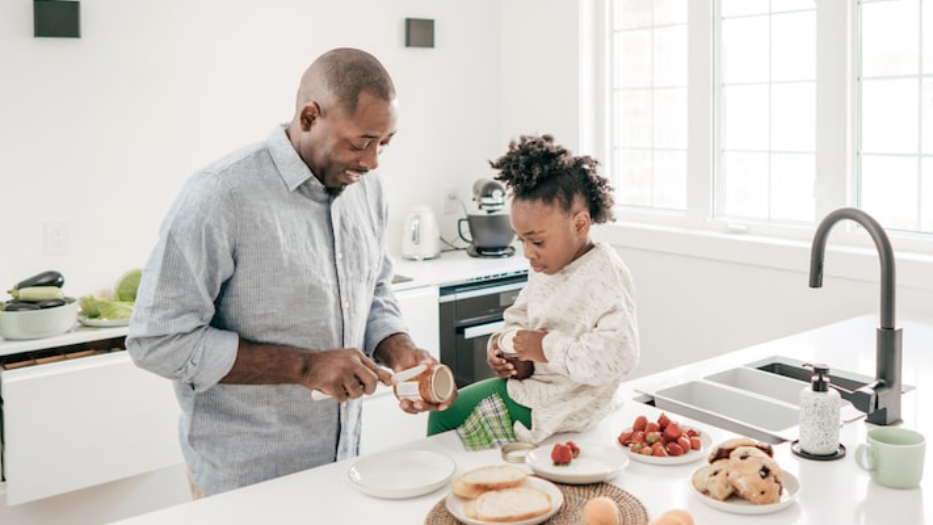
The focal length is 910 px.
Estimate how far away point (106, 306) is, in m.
2.958
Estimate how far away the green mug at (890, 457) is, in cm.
157.3
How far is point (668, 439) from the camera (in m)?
1.741
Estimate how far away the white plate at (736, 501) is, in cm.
148.8
